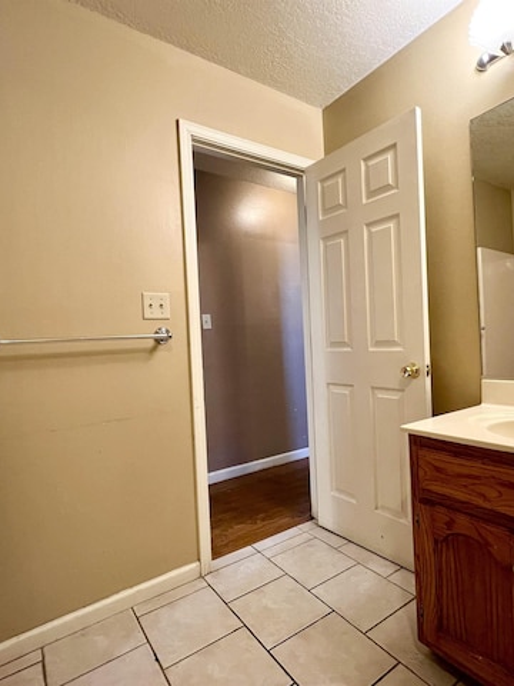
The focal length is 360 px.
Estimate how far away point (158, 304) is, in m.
1.484
